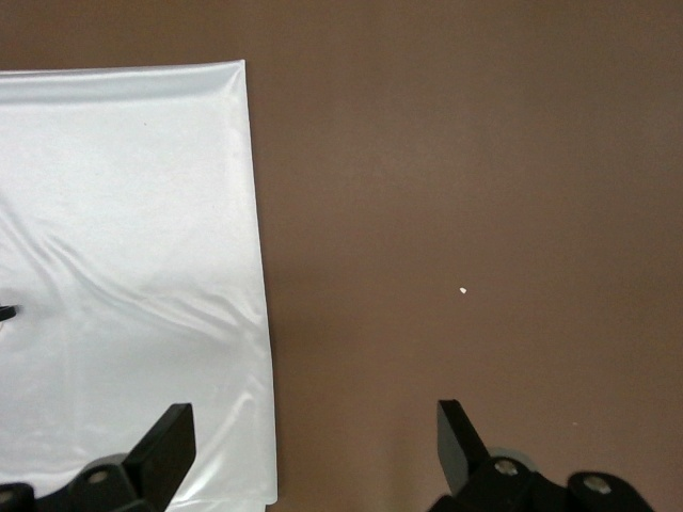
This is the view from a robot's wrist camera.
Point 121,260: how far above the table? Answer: 0 mm
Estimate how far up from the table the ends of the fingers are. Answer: 462 mm
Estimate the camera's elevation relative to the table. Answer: 617 mm
